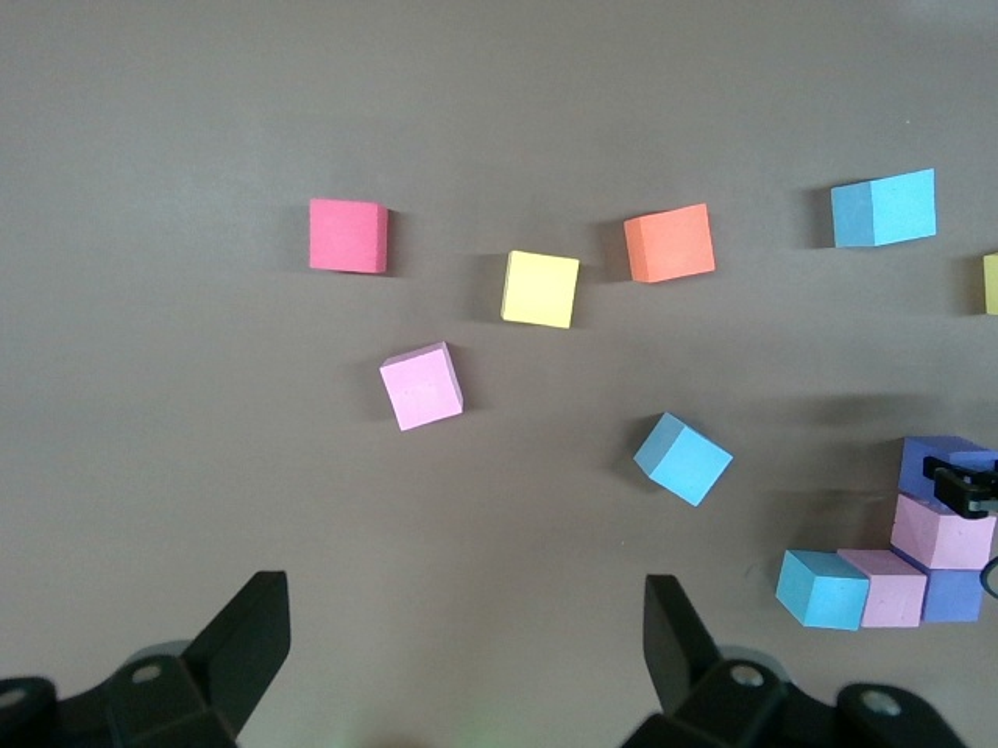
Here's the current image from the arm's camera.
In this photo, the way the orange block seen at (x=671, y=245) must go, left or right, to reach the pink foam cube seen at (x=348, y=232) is left.
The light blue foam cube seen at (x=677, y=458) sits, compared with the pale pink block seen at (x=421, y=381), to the right in the photo.
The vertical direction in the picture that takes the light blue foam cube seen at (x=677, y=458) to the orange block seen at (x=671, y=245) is up.
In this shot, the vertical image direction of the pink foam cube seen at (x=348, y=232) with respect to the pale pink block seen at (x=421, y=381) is up.
